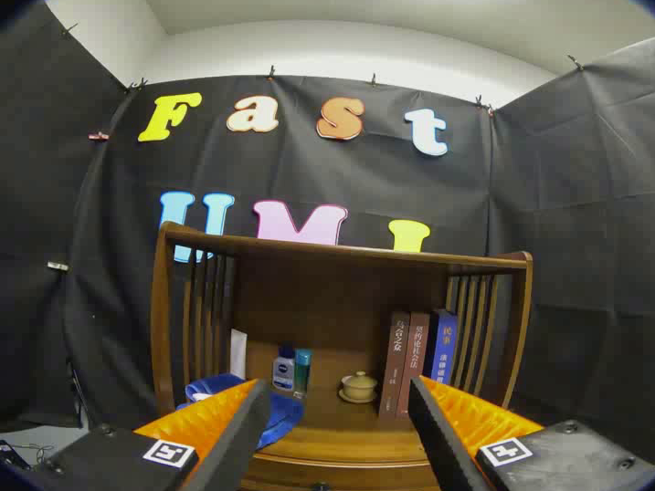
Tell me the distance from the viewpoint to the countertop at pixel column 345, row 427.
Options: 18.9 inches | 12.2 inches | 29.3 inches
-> 18.9 inches
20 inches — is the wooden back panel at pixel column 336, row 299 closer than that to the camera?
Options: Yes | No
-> No
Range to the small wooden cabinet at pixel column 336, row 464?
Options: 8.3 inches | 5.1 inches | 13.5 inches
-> 13.5 inches
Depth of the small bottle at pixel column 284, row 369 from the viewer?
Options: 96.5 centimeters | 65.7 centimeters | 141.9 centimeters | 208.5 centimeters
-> 65.7 centimeters
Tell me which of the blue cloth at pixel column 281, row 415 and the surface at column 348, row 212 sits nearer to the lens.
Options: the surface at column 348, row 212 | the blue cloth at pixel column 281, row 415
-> the blue cloth at pixel column 281, row 415
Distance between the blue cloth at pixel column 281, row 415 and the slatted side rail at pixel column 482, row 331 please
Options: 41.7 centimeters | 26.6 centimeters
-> 41.7 centimeters
